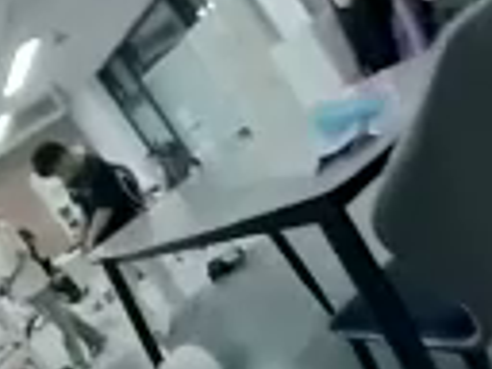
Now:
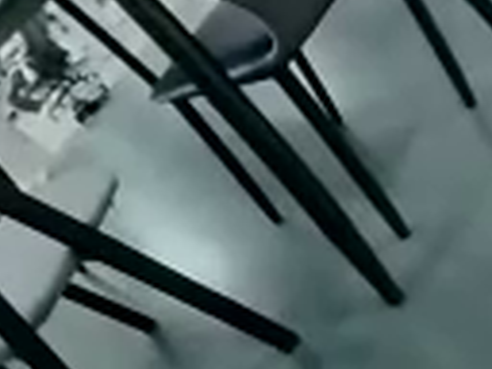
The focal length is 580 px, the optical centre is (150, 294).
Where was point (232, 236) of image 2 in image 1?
out of view
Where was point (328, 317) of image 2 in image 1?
out of view
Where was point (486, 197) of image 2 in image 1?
out of view
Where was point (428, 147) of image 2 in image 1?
out of view
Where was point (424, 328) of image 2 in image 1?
out of view
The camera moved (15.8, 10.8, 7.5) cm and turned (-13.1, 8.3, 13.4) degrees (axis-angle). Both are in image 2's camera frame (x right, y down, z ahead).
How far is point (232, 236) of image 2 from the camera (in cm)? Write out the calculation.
Same point in image 1: out of view, so can't triangulate
Depth by eye ≈ 135.8 cm
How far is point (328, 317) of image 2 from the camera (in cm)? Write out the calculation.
Same point in image 1: out of view, so can't triangulate
Depth by eye ≈ 97.6 cm
